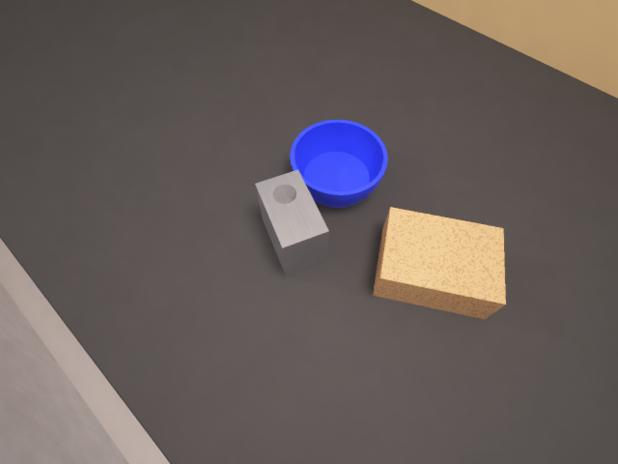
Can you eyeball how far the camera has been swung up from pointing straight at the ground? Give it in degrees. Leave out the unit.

29

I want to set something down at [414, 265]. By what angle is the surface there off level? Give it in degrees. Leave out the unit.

0

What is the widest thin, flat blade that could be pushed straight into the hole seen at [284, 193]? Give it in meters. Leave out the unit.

0.025

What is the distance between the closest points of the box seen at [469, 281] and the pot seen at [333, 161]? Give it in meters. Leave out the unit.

0.034

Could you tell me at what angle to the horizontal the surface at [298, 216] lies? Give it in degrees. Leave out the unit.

0

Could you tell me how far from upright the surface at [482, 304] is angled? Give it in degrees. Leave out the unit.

2

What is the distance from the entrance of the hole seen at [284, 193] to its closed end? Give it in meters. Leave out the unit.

0.019

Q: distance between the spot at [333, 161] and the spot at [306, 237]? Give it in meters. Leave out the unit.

0.169

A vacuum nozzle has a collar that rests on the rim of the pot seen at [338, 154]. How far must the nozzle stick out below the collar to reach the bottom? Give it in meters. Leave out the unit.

0.043

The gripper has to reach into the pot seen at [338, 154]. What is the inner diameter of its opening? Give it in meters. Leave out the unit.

0.108

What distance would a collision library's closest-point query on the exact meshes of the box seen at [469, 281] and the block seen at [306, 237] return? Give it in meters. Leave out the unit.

0.059

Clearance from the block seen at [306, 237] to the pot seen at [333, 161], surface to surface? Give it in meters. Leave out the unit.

0.004

